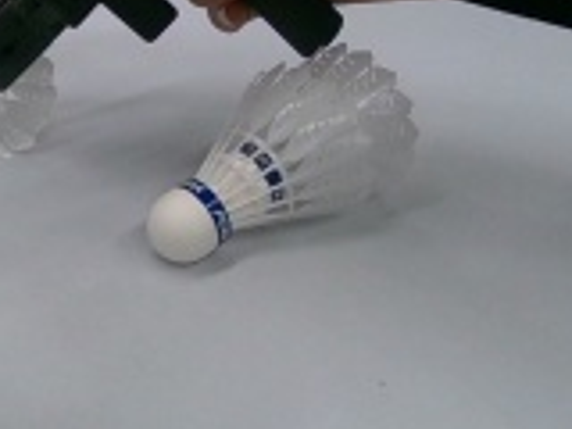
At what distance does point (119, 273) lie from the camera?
264 millimetres

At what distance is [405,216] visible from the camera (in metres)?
0.320

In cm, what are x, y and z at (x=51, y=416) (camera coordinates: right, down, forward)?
(-6.3, 5.4, 20.6)

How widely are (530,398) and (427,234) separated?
8.5 centimetres

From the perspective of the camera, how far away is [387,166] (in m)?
0.304

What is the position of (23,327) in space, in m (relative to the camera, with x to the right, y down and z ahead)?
(-0.081, 0.035, 0.234)

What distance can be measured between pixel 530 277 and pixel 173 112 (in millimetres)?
179

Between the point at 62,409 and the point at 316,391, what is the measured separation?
0.236 ft

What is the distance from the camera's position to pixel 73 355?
22.6cm

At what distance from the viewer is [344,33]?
0.507 metres

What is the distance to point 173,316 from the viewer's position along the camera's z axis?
24.9 centimetres

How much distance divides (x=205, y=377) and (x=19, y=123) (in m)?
0.153

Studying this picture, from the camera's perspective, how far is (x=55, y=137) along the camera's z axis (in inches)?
13.34

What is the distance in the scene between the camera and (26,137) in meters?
0.320

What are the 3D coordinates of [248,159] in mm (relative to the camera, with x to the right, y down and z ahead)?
(-14, -20, 280)

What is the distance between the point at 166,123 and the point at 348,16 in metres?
0.223

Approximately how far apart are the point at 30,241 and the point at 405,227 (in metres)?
0.144

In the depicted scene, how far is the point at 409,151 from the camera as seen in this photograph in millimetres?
308
